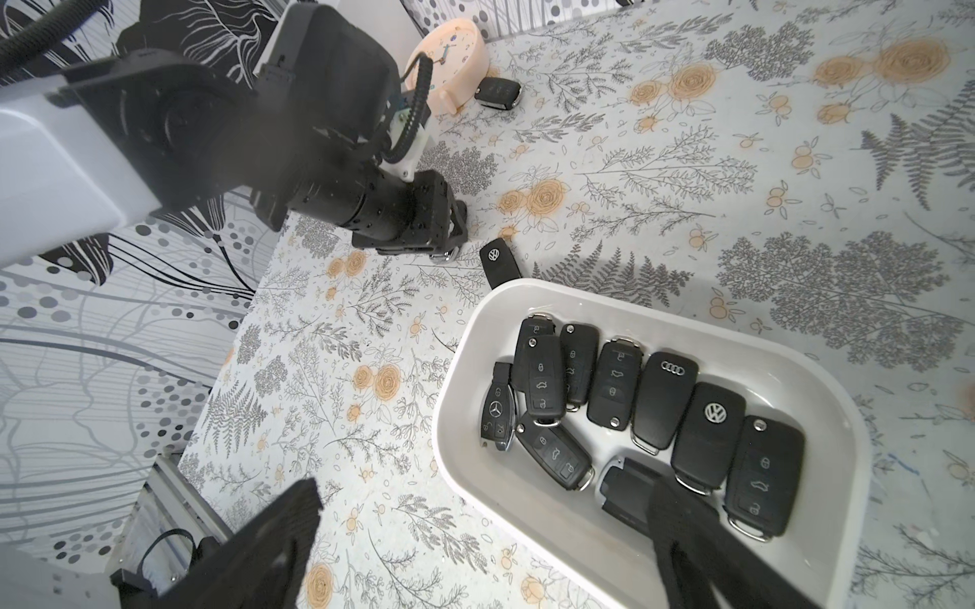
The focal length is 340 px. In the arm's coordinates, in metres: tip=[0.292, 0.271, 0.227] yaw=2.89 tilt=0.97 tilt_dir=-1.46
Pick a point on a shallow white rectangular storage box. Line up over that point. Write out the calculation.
Shallow white rectangular storage box: at (590, 546)
Going straight down, the gripper lands at: (604, 480)
Gap right in the picture ~ -0.015 m
Gap up in the picture ~ -0.040 m
Picture right, in the arm's axes = (cos(yaw), sin(yaw)) = (cos(2.89), sin(2.89)) = (-0.969, 0.249)
Picture up, in the arm's axes = (-sin(yaw), cos(yaw)) = (-0.249, -0.969)
Move = gap right * picture right + gap up * picture up = -0.015 * (-0.969, 0.249) + (-0.040) * (-0.249, -0.969) = (0.024, 0.035) m
New position = tip + move = (0.292, 0.271) + (0.024, 0.035) = (0.316, 0.306) m
Distance to move = sqrt(0.024**2 + 0.035**2) = 0.042 m
Lined up already (within 0.02 m)? 0.042 >= 0.02, so no
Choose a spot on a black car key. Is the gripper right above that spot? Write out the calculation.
Black car key: at (767, 466)
Going straight down, the gripper lands at: (604, 480)
Gap right in the picture ~ 0.100 m
Gap up in the picture ~ 0.010 m
Picture right, in the arm's axes = (cos(yaw), sin(yaw)) = (cos(2.89), sin(2.89)) = (-0.969, 0.249)
Picture up, in the arm's axes = (-sin(yaw), cos(yaw)) = (-0.249, -0.969)
Move = gap right * picture right + gap up * picture up = 0.100 * (-0.969, 0.249) + 0.010 * (-0.249, -0.969) = (-0.099, 0.015) m
New position = tip + move = (0.292, 0.271) + (-0.099, 0.015) = (0.193, 0.286) m
Distance to move = sqrt((-0.099)**2 + 0.015**2) = 0.100 m
Lined up (within 0.02 m)? 0.100 >= 0.02, so no
